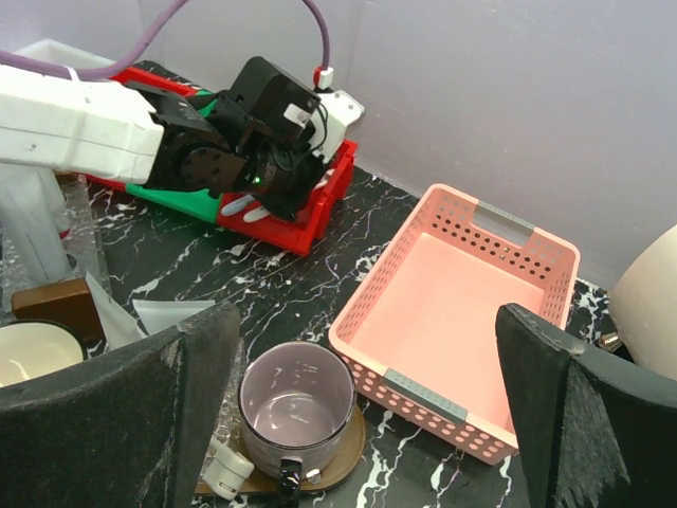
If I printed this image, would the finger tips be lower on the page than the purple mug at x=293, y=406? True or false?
false
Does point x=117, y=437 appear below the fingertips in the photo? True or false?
true
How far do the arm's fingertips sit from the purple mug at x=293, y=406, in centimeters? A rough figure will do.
30
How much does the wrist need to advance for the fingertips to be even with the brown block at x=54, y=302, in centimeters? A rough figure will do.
15
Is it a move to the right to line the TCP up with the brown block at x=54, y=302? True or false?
false
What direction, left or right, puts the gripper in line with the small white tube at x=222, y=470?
left
